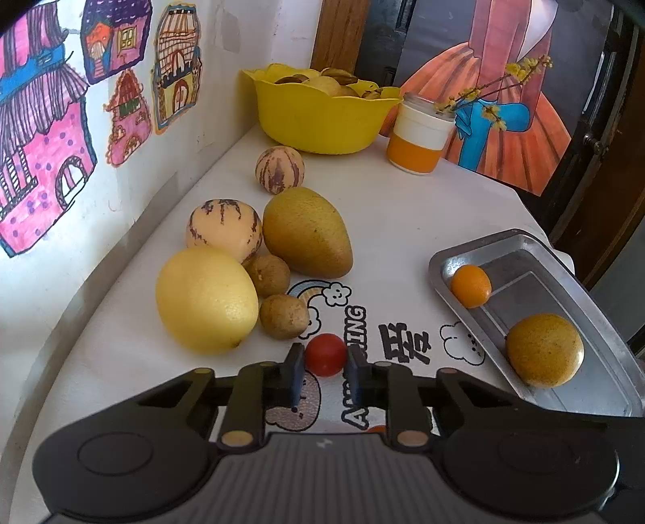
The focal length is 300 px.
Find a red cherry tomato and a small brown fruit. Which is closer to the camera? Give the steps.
Red cherry tomato: pixel (325, 354), depth ≈ 12.8 cm
Small brown fruit: pixel (284, 317), depth ≈ 16.4 cm
Comparison: 12.8 < 16.4
Closer to the camera: red cherry tomato
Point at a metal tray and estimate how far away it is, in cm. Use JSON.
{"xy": [536, 258], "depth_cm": 29.4}
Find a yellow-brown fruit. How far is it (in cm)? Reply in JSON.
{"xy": [544, 350], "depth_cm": 15.5}
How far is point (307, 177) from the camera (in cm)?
32.2
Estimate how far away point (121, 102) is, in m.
0.12
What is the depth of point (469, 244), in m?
0.26
